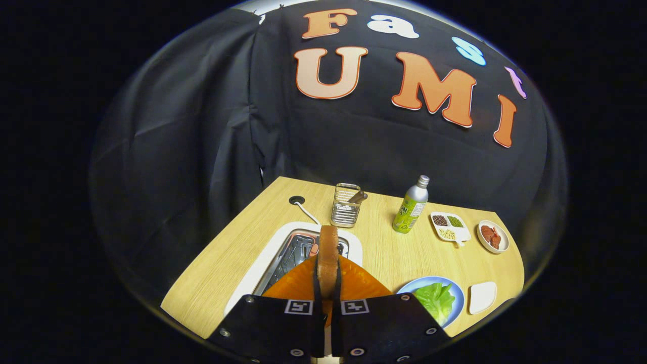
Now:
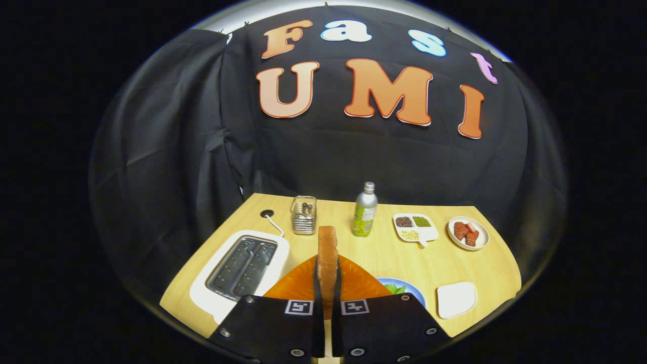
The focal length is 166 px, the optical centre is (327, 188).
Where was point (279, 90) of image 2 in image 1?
[320, 71]
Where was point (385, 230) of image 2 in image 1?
[424, 228]
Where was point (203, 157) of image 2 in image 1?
[224, 133]
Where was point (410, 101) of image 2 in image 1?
[455, 102]
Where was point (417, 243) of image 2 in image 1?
[453, 242]
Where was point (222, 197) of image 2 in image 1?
[240, 178]
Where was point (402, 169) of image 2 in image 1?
[438, 167]
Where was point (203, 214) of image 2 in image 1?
[217, 196]
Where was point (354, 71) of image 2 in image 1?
[404, 63]
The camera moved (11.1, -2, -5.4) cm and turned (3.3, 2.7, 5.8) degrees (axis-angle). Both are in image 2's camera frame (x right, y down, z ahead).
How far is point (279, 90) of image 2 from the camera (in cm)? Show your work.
Match in image 1: (320, 71)
Lens distortion: too large to triangulate
Depth: about 60.9 cm
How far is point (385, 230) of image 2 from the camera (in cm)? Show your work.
Match in image 1: (424, 228)
Lens distortion: too large to triangulate
Depth: about 52.1 cm
